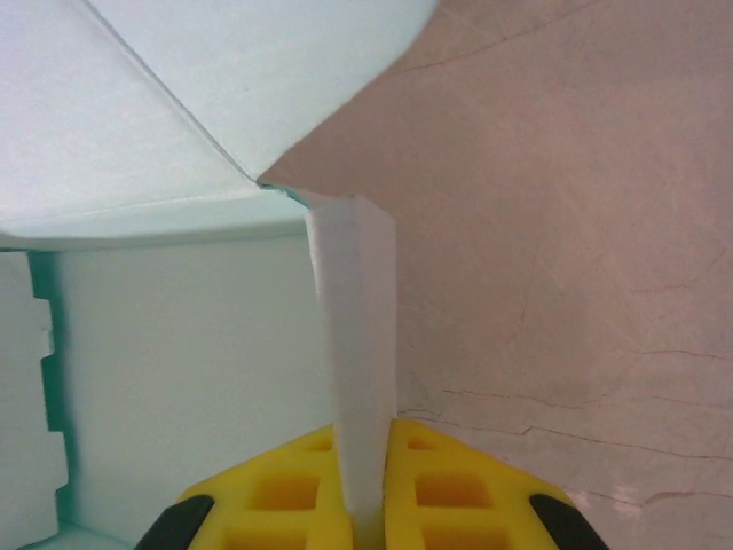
Operator: Can you tell me which is farther away, pixel column 325, row 115 or pixel column 353, row 527?
Robot: pixel column 325, row 115
Operator: Depth difference? pixel column 314, row 173 vs. pixel column 621, row 155.
Robot: approx. 2.3 centimetres
Operator: How far apart are pixel column 314, row 173 and pixel column 685, row 518 in real space, point to point?
Robot: approx. 13.6 centimetres
Operator: How much distance separates the camera from pixel column 685, row 518?
Robot: approx. 11.6 centimetres
Operator: Is the separation between pixel column 469, row 34 and the camera under 6.7 centimetres?
Robot: no
Operator: If you stretched a string from pixel column 613, row 298 straight to pixel column 325, row 115, how long would it be?
Robot: approx. 9.2 centimetres
